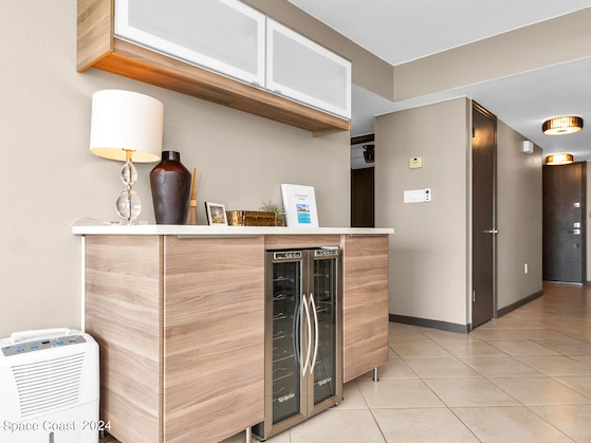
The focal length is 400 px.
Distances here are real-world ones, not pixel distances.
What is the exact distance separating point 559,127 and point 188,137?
14.3 feet

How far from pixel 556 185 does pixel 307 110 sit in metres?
6.91

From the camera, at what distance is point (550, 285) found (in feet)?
23.3

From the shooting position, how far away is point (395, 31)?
3.18 m

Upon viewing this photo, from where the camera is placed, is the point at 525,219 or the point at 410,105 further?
the point at 525,219

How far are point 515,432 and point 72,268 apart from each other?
2261mm

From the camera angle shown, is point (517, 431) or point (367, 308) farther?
point (367, 308)

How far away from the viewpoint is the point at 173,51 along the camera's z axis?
1803mm

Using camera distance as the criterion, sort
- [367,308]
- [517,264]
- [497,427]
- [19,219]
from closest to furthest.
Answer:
[19,219] → [497,427] → [367,308] → [517,264]

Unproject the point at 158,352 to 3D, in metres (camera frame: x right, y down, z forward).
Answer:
(-0.49, 0.46, 1.41)

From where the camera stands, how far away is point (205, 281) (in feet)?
5.09

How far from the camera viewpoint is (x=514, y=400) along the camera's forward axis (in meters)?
2.31

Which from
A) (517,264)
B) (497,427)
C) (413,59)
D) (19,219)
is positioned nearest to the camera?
(19,219)

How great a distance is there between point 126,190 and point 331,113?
4.82ft

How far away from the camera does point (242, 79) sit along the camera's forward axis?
210 centimetres

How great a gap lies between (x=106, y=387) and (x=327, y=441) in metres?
1.02

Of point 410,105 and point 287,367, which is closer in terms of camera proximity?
point 287,367

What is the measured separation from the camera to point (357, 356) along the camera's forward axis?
236 centimetres

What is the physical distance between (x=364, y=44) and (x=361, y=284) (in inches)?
85.1

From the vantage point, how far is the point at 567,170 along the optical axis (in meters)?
7.34

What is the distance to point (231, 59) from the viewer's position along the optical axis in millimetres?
2036

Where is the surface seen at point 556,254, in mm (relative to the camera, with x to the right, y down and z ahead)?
(4924, 617, 7420)

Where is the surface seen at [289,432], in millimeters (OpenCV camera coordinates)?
(-31, 1036, 1944)
